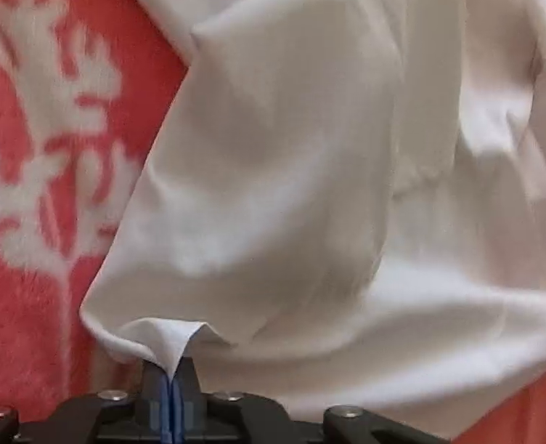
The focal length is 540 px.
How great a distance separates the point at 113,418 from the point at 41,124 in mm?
87

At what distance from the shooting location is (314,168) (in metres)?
0.166

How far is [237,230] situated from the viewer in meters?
0.160

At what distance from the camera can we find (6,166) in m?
0.133

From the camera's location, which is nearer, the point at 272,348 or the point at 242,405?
the point at 242,405

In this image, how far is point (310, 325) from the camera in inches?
7.10

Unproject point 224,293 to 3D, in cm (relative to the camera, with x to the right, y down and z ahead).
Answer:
(-1.4, 2.1, 15.8)

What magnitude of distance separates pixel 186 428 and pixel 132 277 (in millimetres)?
63

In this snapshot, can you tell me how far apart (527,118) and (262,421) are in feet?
1.067

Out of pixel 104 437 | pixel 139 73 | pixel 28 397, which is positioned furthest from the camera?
pixel 139 73

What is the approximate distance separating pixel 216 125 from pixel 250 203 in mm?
26

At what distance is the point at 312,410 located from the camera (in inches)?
7.13

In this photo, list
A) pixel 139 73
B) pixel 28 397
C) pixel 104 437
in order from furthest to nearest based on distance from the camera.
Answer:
pixel 139 73 > pixel 28 397 > pixel 104 437

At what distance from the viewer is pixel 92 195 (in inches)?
5.90

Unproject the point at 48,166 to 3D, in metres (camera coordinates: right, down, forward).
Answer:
(-0.063, -0.016, 0.142)

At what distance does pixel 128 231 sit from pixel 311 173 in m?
0.058

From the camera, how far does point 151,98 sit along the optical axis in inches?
6.36

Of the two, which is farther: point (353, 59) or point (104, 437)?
point (353, 59)

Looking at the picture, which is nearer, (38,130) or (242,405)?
(242,405)

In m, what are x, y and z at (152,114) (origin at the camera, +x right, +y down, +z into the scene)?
(-0.037, -0.034, 0.162)

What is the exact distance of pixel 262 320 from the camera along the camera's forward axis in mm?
167

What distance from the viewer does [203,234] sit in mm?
158

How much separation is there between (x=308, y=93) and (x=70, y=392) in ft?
0.385
